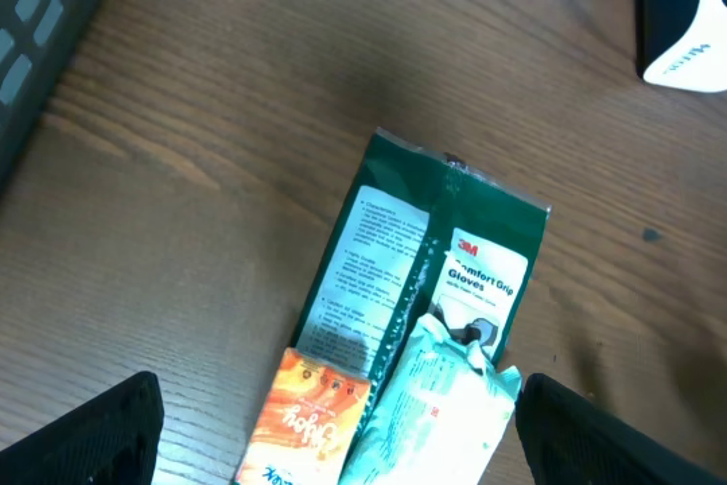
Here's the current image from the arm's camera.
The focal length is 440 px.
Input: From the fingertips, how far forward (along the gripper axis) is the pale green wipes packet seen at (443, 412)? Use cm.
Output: Roughly 11.0 cm.
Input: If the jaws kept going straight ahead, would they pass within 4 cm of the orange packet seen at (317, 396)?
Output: no
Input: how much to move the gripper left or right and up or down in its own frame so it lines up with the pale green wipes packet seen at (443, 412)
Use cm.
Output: It's 6.2 cm to the right and 12.3 cm down in the gripper's frame.
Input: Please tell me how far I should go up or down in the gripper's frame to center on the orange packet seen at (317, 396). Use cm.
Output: The TCP, moving up or down in gripper coordinates to center on the orange packet seen at (317, 396), needs to go 10.5 cm down.
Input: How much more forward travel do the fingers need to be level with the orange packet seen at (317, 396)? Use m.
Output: Still 0.104 m.
